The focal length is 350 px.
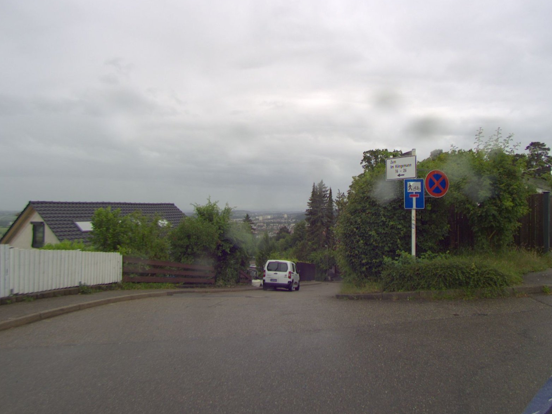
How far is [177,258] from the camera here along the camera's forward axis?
17.3m

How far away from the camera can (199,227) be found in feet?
54.1

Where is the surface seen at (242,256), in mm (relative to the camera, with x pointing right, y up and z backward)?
(-2229, -3144, -23207)

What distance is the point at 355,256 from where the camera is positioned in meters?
8.60

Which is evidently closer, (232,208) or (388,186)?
(388,186)

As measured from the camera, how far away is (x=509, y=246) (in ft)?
24.8

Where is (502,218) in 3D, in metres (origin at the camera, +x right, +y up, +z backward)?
(4.67, -0.23, -7.11)

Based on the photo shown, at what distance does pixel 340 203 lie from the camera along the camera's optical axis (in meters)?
8.87

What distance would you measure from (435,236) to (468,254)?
85 centimetres

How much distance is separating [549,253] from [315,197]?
59.6 metres

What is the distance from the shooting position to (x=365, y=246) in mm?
8193

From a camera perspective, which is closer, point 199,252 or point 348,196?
point 348,196

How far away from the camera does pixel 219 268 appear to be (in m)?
19.3

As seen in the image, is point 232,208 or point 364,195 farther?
point 232,208

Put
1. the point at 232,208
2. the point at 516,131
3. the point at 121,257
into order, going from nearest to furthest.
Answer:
the point at 516,131, the point at 121,257, the point at 232,208

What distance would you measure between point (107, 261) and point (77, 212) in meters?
13.4

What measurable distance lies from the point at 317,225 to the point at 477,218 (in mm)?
62826

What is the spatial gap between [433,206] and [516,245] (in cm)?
216

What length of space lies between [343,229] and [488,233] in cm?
317

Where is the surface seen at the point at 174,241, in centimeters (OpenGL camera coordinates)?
(-471, -154, -1631)

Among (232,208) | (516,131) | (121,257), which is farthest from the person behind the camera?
(232,208)

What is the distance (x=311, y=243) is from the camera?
6551cm

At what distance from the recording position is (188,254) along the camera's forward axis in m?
16.3
